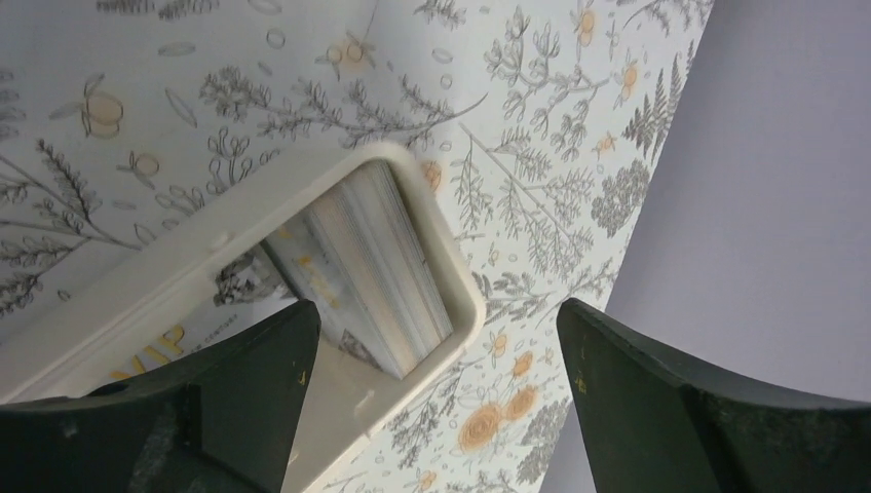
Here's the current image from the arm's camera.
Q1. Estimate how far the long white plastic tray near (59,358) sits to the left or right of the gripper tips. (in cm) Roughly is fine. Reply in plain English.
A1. I'd say 9cm left.

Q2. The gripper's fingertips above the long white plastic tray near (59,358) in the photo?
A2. Yes.

